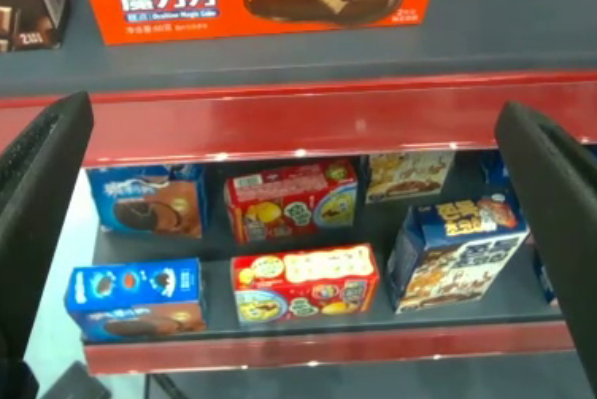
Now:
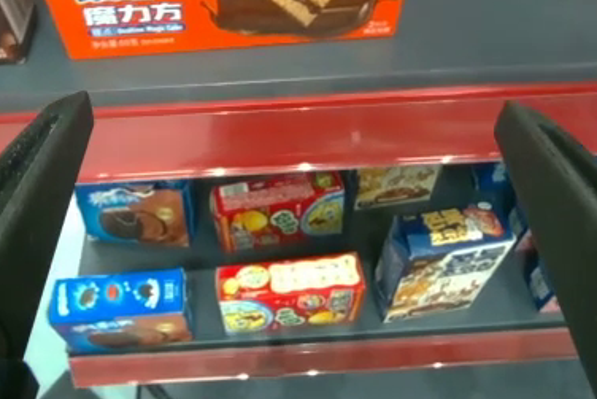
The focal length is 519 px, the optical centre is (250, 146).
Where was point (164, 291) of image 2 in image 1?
[180, 280]
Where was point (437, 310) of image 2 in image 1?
[449, 301]
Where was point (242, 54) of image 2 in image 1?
[273, 40]
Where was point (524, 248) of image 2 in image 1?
[532, 243]
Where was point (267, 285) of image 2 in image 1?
[282, 275]
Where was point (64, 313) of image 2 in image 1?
[81, 301]
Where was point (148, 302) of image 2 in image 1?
[164, 291]
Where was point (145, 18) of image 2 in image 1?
[180, 3]
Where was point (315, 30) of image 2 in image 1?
[345, 18]
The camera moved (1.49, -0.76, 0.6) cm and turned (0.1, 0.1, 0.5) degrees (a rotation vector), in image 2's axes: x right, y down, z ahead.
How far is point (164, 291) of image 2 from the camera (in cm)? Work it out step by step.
Same point in image 1: (180, 280)
Lens distortion: small
Corrected for the turn = (180, 280) rotated by (-0.1, -0.1, -0.5) degrees = (180, 282)
Parallax in x = 180 − 164 = 16 px
Pixels from centre = 180 − 250 = -70 px
Depth = (focal length × move right − pixels from centre × move ahead) ÷ parallax = (519 × 1.49 − (-70) × 0.6) ÷ 16 = (773.31 − (-42)) ÷ 16 = 815.31 ÷ 16 = 51.0 cm
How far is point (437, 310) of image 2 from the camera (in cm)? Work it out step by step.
Same point in image 1: (449, 301)
Lens distortion: small
Corrected for the turn = (449, 301) rotated by (-0.1, -0.1, -0.5) degrees = (449, 300)
Parallax in x = 449 − 437 = 12 px
Pixels from centre = 449 − 250 = 199 px
Depth = (focal length × move right − pixels from centre × move ahead) ÷ parallax = (519 × 1.49 − 199 × 0.6) ÷ 12 = (773.31 − 119.4) ÷ 12 = 653.91 ÷ 12 = 54.5 cm
